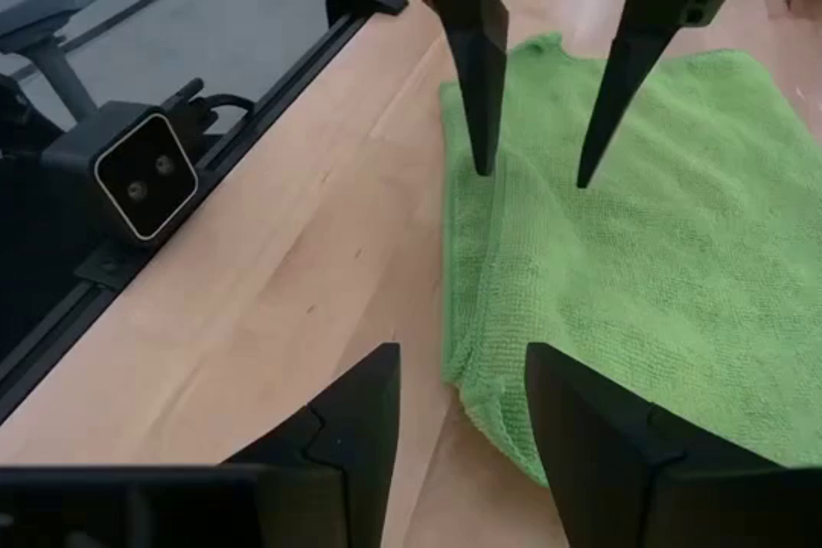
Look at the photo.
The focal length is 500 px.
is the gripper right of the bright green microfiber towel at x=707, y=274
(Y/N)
N
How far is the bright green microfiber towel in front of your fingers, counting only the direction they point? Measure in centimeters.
10.5
